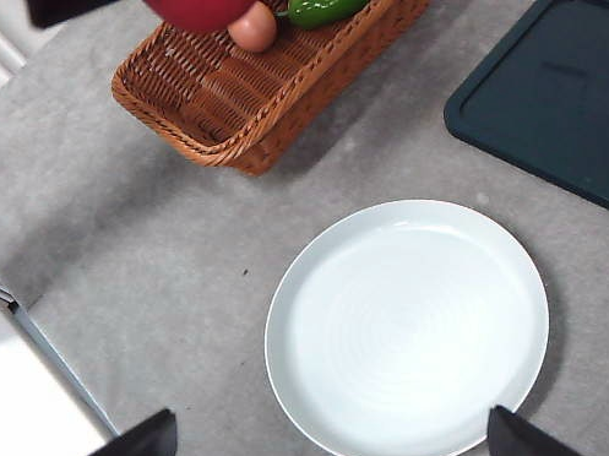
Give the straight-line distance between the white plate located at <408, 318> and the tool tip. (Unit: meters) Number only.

0.254

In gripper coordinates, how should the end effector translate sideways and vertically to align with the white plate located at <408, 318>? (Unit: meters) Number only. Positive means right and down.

[0.051, 0.078]

